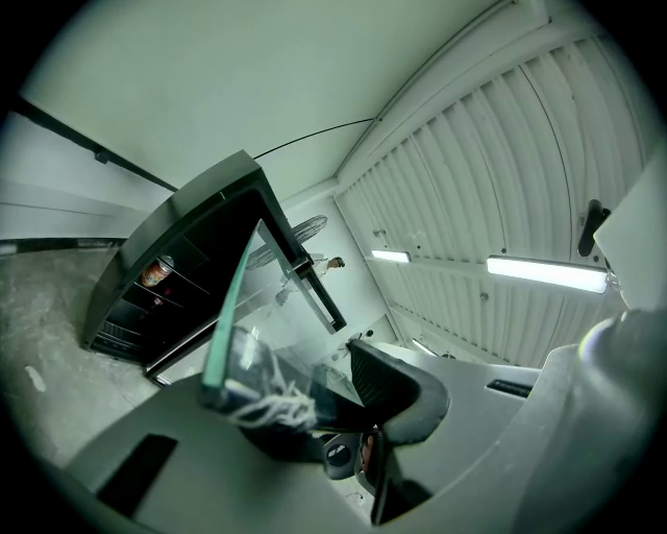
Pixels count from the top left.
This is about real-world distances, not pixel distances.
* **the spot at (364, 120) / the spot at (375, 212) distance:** 1.84 m
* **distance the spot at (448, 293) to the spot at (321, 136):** 2.91 m
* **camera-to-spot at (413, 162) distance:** 1.64 m
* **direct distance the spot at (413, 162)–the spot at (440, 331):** 3.36 m
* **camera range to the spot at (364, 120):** 1.28 m
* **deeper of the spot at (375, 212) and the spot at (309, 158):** The spot at (375, 212)
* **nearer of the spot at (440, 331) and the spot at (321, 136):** The spot at (321, 136)
